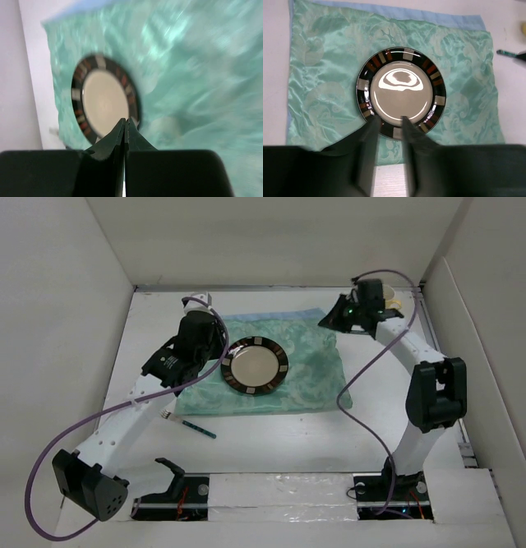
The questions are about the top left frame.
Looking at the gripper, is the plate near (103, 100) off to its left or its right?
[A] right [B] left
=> [B] left
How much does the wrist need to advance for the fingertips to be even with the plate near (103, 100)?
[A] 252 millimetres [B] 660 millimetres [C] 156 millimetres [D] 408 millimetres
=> [C] 156 millimetres
